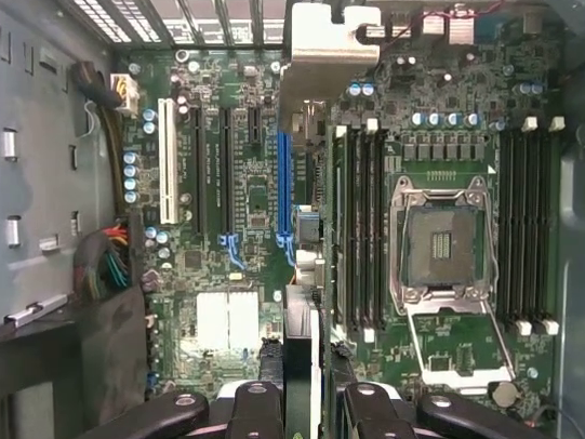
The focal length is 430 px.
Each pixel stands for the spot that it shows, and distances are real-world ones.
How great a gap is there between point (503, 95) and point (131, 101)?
26.6 centimetres

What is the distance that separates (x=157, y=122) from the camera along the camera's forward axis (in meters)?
0.30

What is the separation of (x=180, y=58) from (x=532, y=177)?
10.66 inches

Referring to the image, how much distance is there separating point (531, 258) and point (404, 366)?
125 millimetres

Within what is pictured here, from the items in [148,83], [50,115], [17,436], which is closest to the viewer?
[17,436]

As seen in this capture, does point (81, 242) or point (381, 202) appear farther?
point (381, 202)

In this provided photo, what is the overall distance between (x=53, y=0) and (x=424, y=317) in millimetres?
310

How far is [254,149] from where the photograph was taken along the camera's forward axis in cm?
30.7

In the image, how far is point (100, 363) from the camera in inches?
8.39

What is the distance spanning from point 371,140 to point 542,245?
0.15 meters

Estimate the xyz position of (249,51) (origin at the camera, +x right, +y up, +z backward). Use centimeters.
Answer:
(-3.1, 12.0, -30.5)

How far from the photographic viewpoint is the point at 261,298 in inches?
12.28

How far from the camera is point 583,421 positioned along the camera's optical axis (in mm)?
300

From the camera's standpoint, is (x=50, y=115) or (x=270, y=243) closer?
(x=50, y=115)

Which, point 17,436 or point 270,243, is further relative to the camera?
point 270,243

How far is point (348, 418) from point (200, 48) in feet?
0.91

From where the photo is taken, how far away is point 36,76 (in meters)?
0.20

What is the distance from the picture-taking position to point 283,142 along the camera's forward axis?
303 mm

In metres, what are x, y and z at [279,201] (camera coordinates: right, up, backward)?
(-0.009, 0.013, -0.307)

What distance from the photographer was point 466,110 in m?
0.32

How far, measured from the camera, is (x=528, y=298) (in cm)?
32.0

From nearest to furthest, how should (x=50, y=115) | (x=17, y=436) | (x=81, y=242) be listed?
(x=17, y=436) < (x=50, y=115) < (x=81, y=242)

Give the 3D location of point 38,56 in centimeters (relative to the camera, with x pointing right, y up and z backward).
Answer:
(-12.6, 8.1, -20.7)
